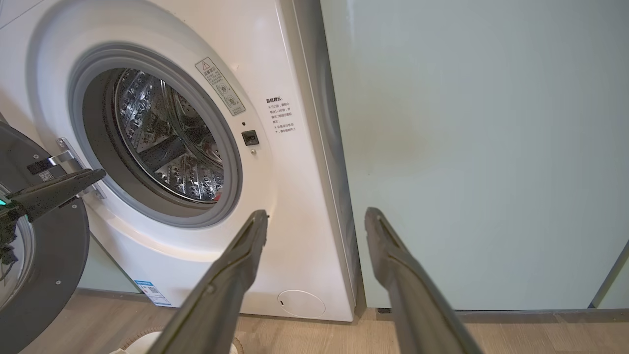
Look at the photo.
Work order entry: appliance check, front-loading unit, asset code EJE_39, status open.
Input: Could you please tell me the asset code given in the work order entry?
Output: EJE_39
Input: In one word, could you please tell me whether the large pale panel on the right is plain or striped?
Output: Plain
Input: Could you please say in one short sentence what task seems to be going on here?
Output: A robot or hand-held gripper seems to be doing laundry at a front-loading washer.
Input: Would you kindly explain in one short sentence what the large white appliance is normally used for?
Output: It is normally used for washing clothes.
Input: Is the washing machine door at x=56, y=266 nearer the camera than pixel x=494, y=59, or is it the reverse? Reply in plain English.
Output: Depth-wise, of the washing machine door at x=56, y=266 and pixel x=494, y=59, the nearer is pixel x=494, y=59.
Input: distance the washing machine door at x=56, y=266 and pixel x=450, y=62
Reply in plain English.
Output: A straight line from the washing machine door at x=56, y=266 to pixel x=450, y=62 would be 74.1 centimetres long.
Input: how far away is pixel x=269, y=153 from the camera in this shot
Reply in plain English.
Output: Pixel x=269, y=153 is at a depth of 37.2 centimetres.
